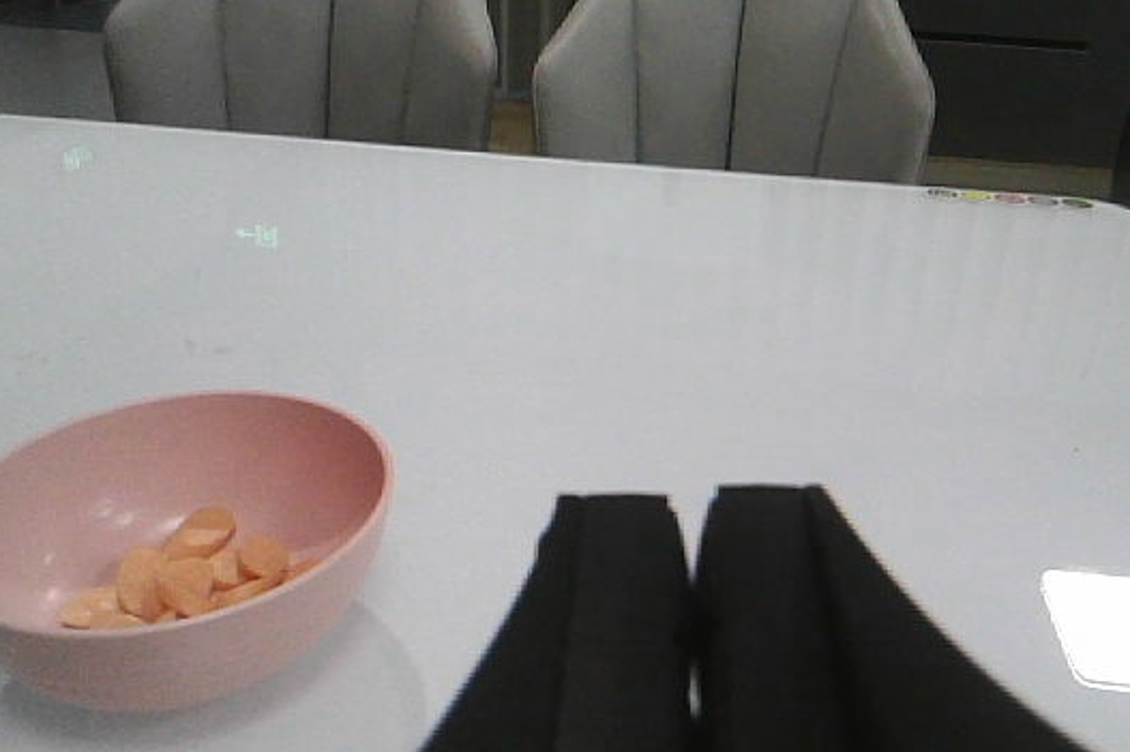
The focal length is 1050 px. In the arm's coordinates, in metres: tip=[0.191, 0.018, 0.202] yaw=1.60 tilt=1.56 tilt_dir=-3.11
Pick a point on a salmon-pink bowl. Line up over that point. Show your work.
Salmon-pink bowl: at (103, 487)
Spot straight below the gripper: (694, 571)
Error right in the image ≈ -0.200 m
Error up in the image ≈ 0.223 m
Image right, in the arm's axes = (cos(yaw), sin(yaw)) = (cos(1.60), sin(1.60)) = (-0.029, 1.000)
Image up, in the arm's axes = (-sin(yaw), cos(yaw)) = (-1.000, -0.029)
Move = error right · image right + error up · image up = -0.200 · (-0.029, 1.000) + 0.223 · (-1.000, -0.029) = (-0.217, -0.206) m
New position = tip + move = (0.191, 0.018) + (-0.217, -0.206) = (-0.026, -0.188) m
Length of the move = √((-0.217)² + (-0.206)²) = 0.299 m
Lined up before the move (within 0.02 m)? 0.299 ≥ 0.02, so no
